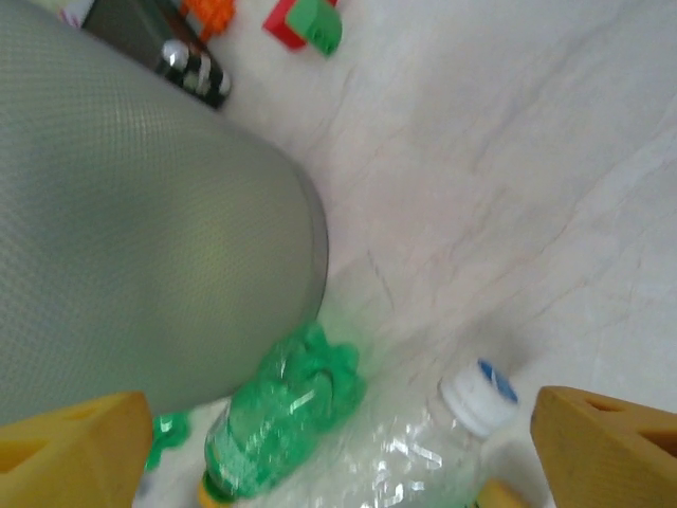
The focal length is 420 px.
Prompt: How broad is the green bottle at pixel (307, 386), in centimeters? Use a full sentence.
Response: To grasp the green bottle at pixel (307, 386), the gripper must open about 5.3 centimeters.

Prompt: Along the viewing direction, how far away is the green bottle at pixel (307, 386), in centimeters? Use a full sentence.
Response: Seen from the camera, the green bottle at pixel (307, 386) lies at a depth of 22.0 centimeters.

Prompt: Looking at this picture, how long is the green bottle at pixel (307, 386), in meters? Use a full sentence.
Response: Lengthwise, the green bottle at pixel (307, 386) comes in at around 0.116 meters.

